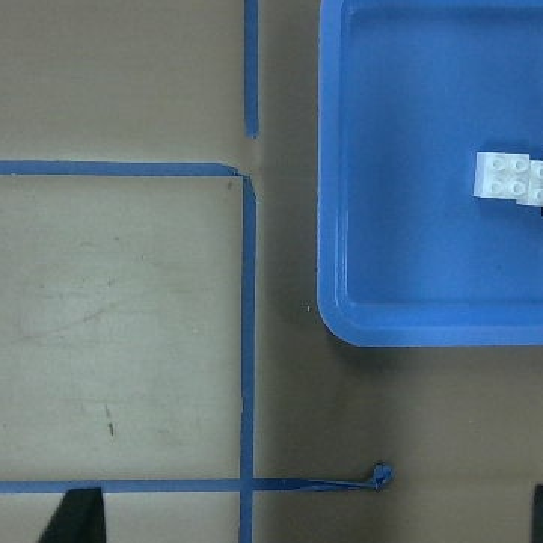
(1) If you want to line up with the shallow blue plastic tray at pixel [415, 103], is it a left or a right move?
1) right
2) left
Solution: 1
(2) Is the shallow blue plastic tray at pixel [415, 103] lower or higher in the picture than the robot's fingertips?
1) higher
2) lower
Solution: 1
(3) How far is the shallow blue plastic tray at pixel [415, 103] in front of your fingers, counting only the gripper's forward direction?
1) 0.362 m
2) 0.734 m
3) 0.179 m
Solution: 1
